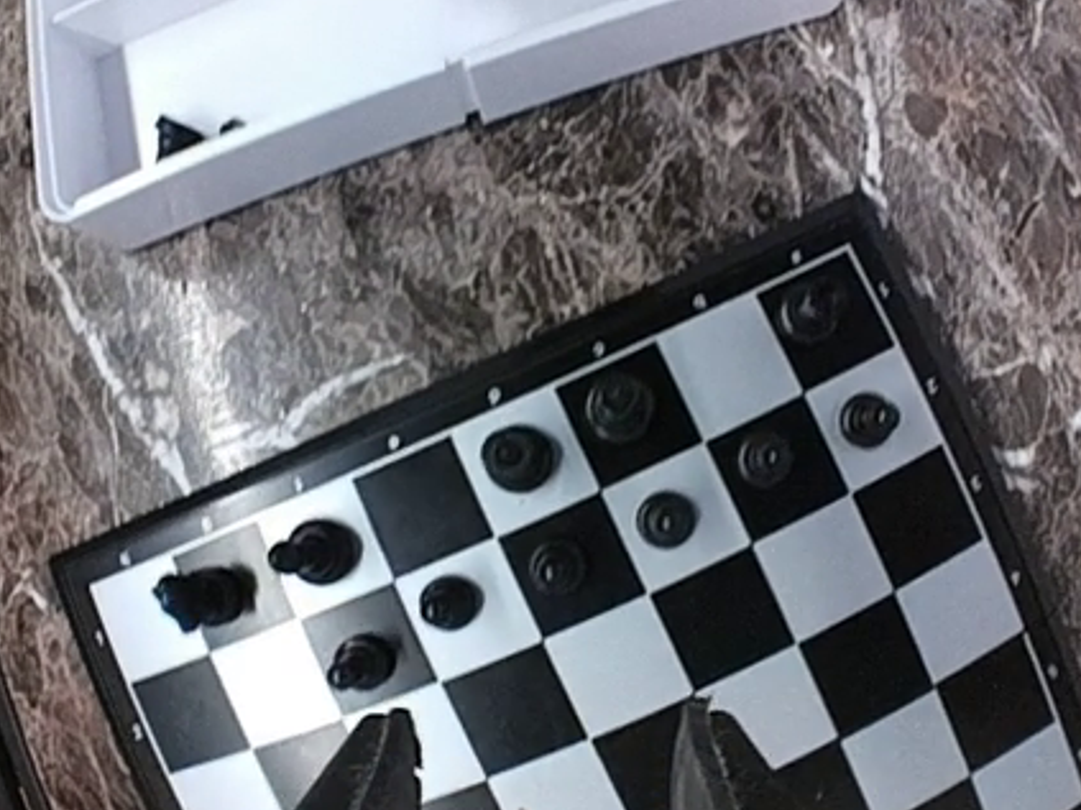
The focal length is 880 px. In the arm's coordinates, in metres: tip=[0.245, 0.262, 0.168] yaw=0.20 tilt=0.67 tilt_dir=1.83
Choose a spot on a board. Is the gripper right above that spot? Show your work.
Board: at (773, 576)
Where the gripper would land: (572, 611)
Offset right in the picture ≈ 0.056 m
Offset up in the picture ≈ 0.008 m
Picture right, in the arm's axes = (cos(yaw), sin(yaw)) = (cos(0.20), sin(0.20)) = (0.980, 0.199)
Picture up, in the arm's axes = (-sin(yaw), cos(yaw)) = (-0.199, 0.980)
Move = offset right * picture right + offset up * picture up = 0.056 * (0.980, 0.199) + 0.008 * (-0.199, 0.980) = (0.053, 0.019) m
Target = tip + move = (0.245, 0.262) + (0.053, 0.019) = (0.298, 0.281) m
Length of the move = sqrt(0.053^2 + 0.019^2) = 0.056 m
Lined up (within 0.02 m)? 0.056 >= 0.02, so no
